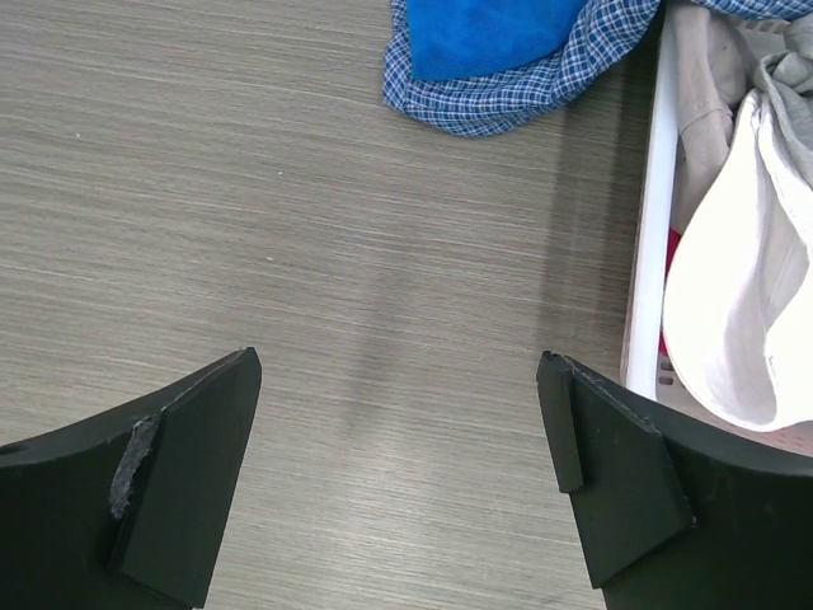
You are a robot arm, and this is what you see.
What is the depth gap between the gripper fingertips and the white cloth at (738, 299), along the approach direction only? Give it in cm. 8.3
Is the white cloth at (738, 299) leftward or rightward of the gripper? right
